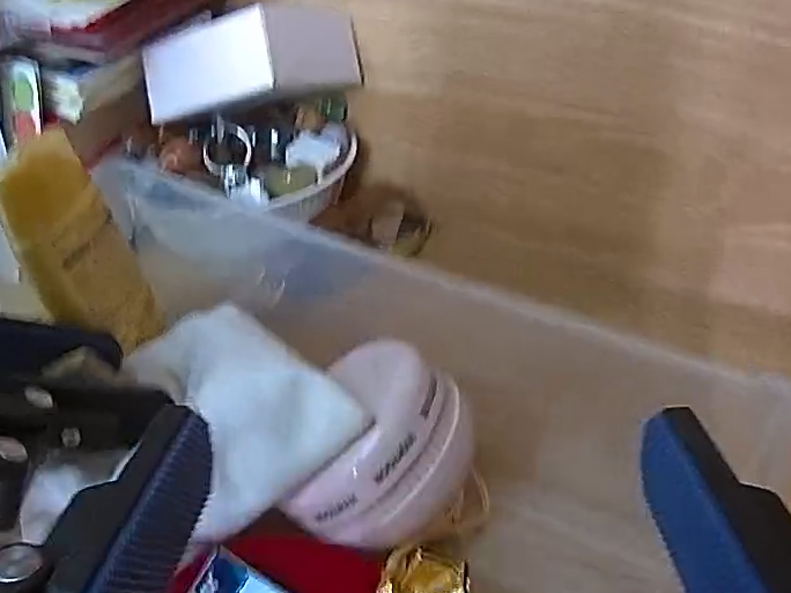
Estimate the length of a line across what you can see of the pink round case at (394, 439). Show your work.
Actual size ≈ 5.6 cm
Opposite edges: (355, 550), (424, 359)
Apparent size = √((424 - 355)² + (550 - 359)²) = 203 px
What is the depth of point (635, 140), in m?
0.30
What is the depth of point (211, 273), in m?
0.27
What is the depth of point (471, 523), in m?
0.22
